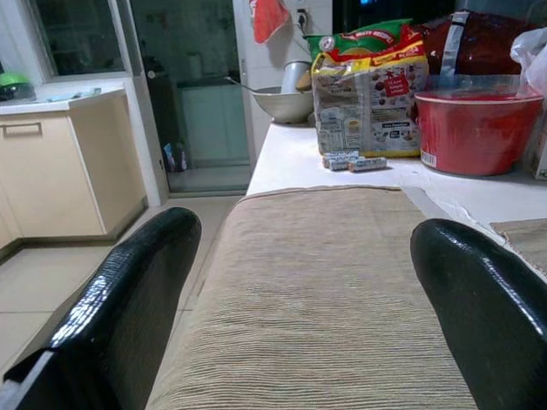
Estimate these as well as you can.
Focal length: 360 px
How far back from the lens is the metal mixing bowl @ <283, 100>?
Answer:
approx. 656mm
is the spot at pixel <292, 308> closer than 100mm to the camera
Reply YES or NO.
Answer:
NO
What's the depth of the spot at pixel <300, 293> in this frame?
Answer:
approx. 214mm
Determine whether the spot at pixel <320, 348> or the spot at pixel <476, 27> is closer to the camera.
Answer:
the spot at pixel <320, 348>
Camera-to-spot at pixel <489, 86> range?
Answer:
approx. 422mm
